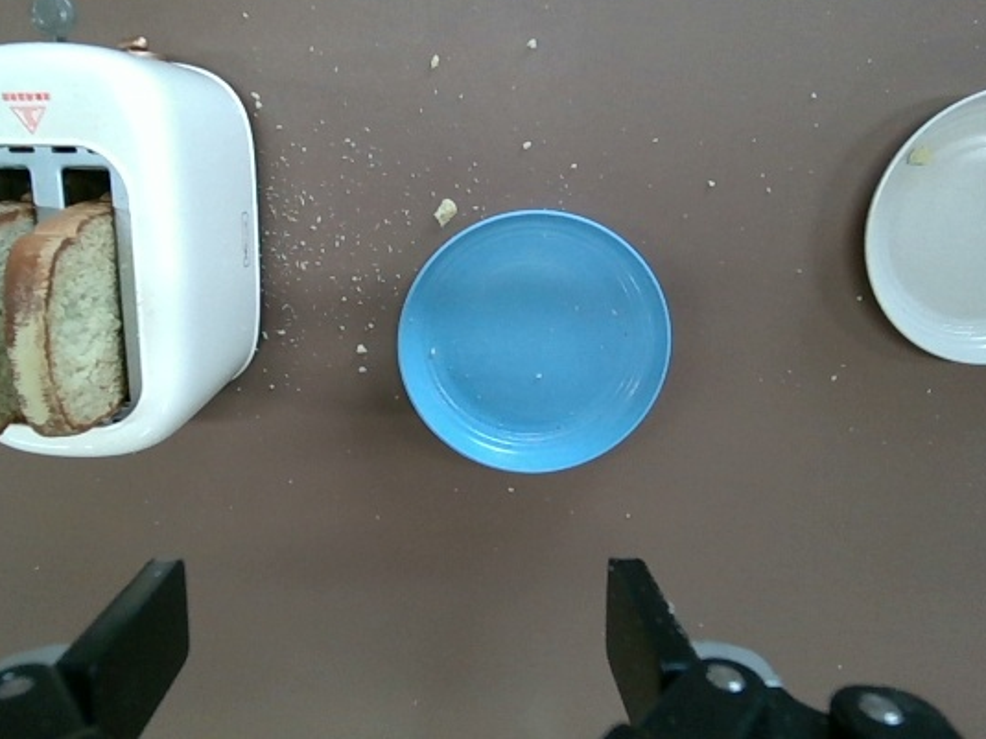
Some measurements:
- Suppose a robot drags the white toaster a little to the left. Relative to the image, is that away from the centre or toward the centre?
- away from the centre
- In a left-to-right scan of the image, is the white toaster met before or after the midpoint?
- before
